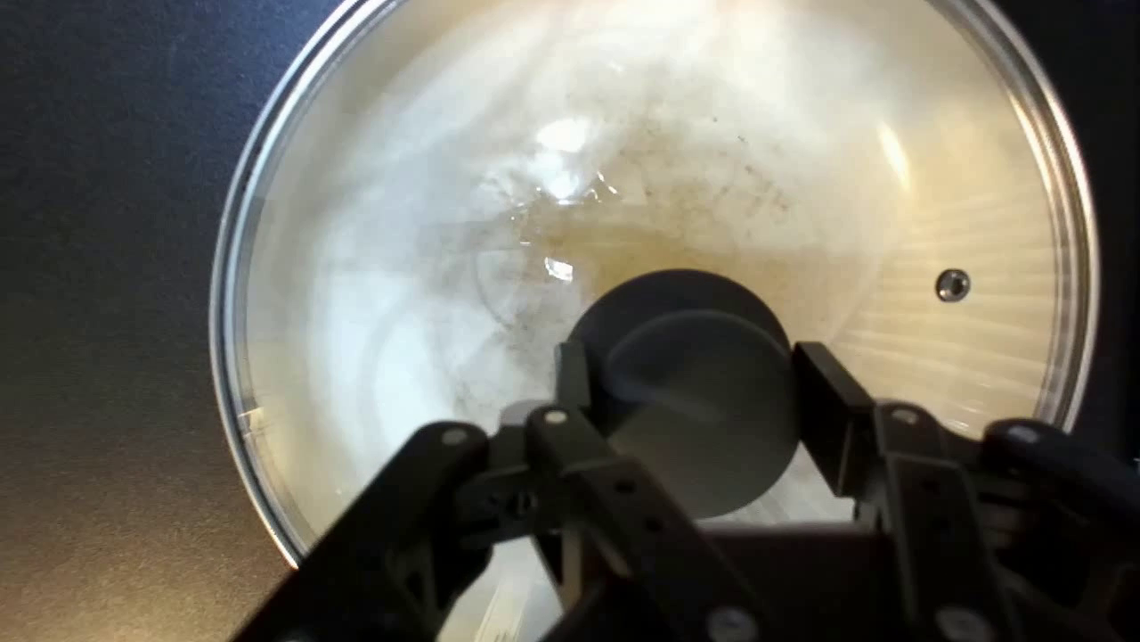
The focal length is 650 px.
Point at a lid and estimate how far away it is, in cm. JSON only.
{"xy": [517, 152], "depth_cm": 25.1}
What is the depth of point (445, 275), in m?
0.262
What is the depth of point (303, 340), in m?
0.260
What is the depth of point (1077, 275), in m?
0.192
